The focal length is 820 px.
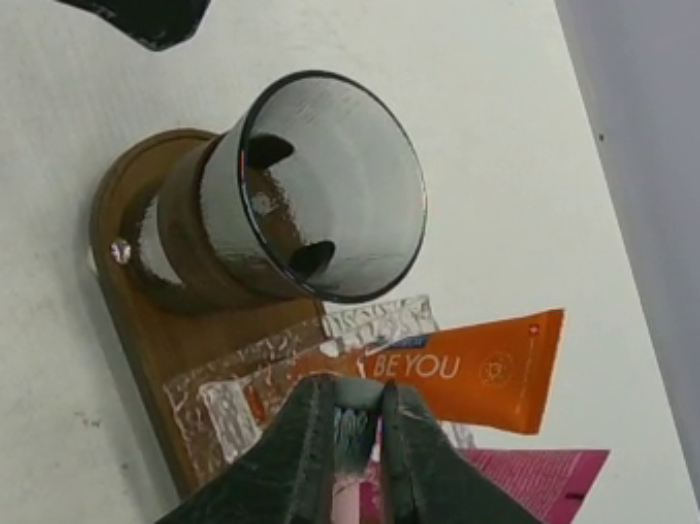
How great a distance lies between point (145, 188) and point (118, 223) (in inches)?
0.75

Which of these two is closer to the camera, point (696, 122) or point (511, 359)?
point (511, 359)

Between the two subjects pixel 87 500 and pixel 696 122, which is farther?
pixel 696 122

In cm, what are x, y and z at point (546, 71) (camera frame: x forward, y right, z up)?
(59.8, 14.4, 14.0)

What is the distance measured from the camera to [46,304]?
35.0 cm

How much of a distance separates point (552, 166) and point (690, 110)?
0.12 meters

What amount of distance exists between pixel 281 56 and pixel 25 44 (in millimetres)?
137

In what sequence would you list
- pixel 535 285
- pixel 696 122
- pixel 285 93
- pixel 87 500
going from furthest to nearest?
pixel 696 122 → pixel 535 285 → pixel 87 500 → pixel 285 93

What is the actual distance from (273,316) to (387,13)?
0.22 m

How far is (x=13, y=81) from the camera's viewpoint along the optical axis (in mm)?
357

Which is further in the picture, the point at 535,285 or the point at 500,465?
the point at 535,285

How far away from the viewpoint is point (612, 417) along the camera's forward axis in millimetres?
584

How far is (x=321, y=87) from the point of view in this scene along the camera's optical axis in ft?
0.96

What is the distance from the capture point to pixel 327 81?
0.29m

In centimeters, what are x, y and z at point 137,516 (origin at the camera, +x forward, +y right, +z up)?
(35.8, -9.4, -11.3)

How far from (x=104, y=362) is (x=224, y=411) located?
0.09 m

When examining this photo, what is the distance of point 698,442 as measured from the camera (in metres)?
0.66

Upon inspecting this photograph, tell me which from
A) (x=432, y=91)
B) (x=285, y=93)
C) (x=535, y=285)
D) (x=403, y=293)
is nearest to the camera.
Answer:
(x=285, y=93)

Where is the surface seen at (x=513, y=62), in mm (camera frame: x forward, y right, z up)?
(576, 115, 140)

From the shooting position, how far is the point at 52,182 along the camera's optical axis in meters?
0.36

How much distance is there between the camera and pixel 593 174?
2.019 ft

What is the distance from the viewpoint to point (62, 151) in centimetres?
36.5

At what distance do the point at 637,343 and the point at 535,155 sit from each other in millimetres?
169
